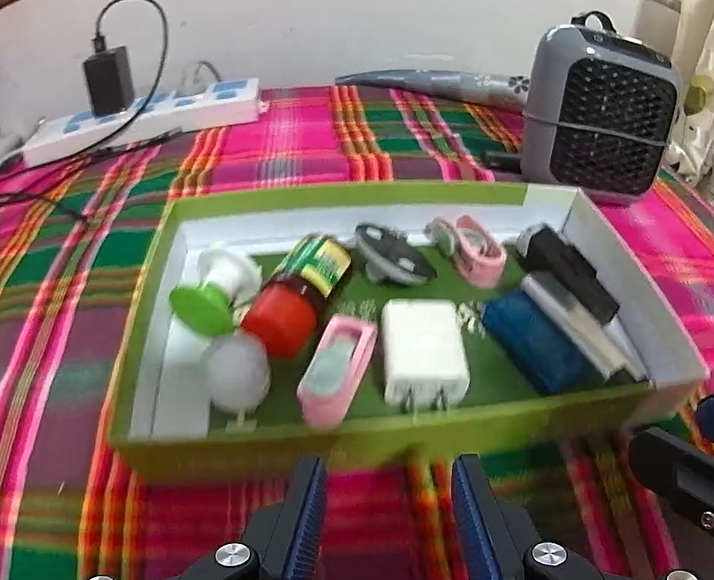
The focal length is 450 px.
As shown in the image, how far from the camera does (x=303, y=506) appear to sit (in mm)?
92

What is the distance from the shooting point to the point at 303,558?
79 millimetres

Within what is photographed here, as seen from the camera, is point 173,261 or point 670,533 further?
point 173,261

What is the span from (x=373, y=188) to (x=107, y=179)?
237 mm

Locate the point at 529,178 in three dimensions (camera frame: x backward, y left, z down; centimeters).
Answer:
(-30.8, -12.4, -8.5)

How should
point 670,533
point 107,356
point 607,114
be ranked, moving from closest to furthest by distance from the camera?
point 670,533 → point 107,356 → point 607,114

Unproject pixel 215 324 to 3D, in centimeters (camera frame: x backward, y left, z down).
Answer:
(-19.1, 6.2, 1.4)

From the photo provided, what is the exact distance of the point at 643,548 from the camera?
0.129 m

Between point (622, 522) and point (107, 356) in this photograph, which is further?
point (107, 356)

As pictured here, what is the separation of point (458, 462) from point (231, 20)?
0.601 metres

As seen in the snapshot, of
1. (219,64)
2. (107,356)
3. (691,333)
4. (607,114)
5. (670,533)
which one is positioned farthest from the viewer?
(219,64)

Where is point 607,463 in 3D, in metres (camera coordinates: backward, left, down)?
(-0.157, -0.104, 0.070)

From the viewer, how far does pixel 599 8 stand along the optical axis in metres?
0.555

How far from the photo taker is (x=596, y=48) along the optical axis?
23.3cm

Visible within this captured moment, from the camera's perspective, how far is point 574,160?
282 millimetres

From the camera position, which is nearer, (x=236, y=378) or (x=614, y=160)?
(x=236, y=378)

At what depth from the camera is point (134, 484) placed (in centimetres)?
14.8

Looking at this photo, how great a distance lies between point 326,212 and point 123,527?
18.4cm

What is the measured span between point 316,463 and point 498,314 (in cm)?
12.2

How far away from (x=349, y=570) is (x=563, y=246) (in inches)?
7.39

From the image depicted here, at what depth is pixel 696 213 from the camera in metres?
0.333

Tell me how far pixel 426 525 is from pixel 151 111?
41.2cm

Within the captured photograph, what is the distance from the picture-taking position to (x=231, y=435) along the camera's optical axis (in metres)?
0.130
